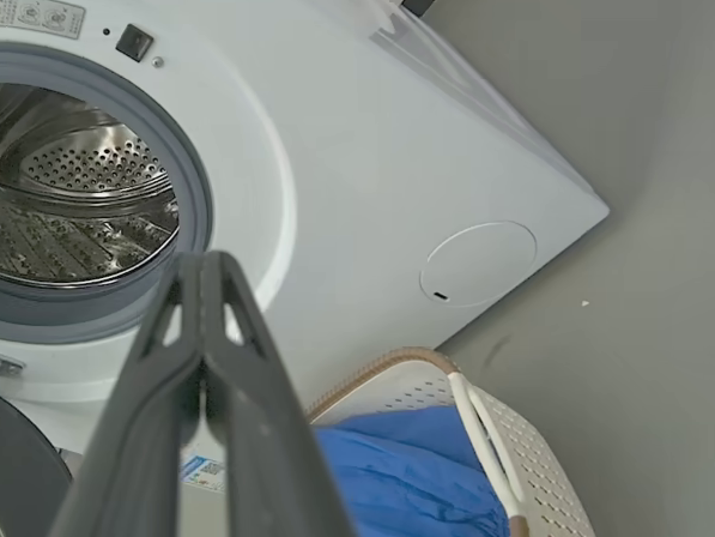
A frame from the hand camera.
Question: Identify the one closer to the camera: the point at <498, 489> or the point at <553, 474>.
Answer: The point at <498, 489>.

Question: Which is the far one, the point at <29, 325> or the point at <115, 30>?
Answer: The point at <29, 325>.

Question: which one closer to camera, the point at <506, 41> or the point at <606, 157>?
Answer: The point at <606, 157>.

